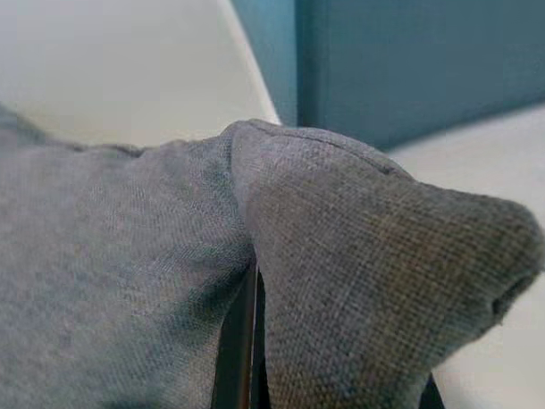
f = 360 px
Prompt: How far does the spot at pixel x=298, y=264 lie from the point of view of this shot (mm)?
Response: 63 millimeters

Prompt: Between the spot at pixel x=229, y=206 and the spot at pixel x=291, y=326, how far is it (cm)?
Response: 4.7 centimeters

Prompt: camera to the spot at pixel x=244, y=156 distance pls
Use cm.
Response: 9.2 centimeters

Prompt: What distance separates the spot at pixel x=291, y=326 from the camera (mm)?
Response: 64 millimeters

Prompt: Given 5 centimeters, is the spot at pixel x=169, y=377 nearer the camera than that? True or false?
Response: False

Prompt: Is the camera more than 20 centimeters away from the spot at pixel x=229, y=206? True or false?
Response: False

